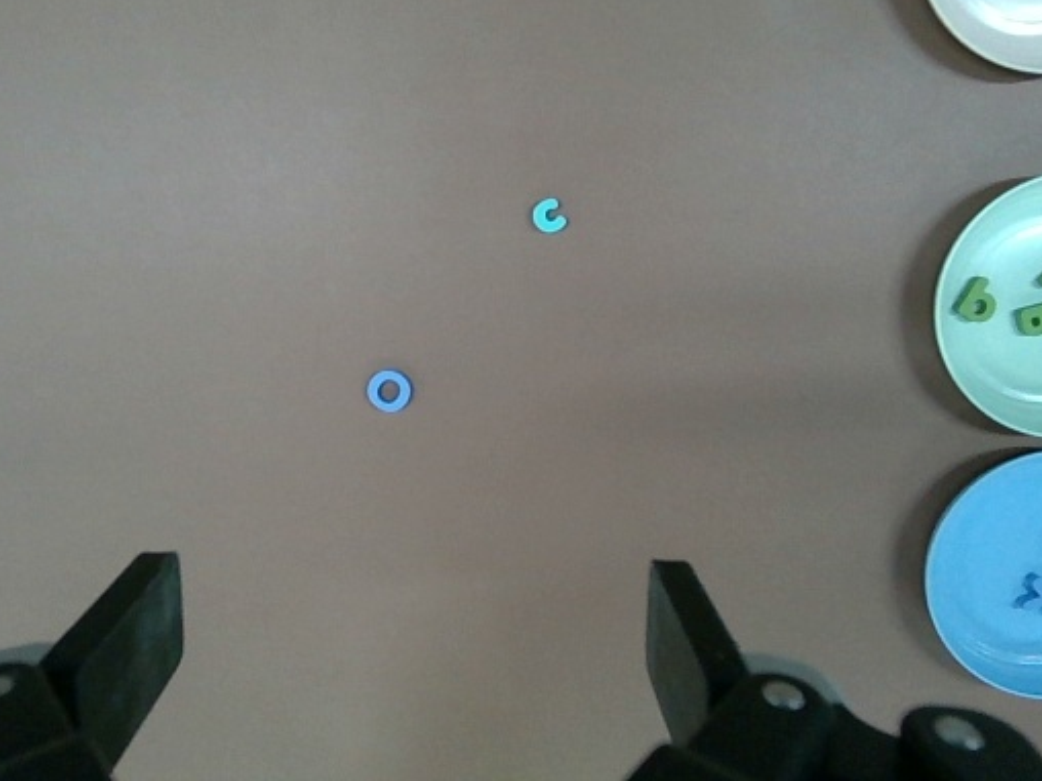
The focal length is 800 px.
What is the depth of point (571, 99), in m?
0.596
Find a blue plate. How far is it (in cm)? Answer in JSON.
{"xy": [1022, 550], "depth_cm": 61.0}
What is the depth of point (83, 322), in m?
0.622
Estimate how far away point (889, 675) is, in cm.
63.2
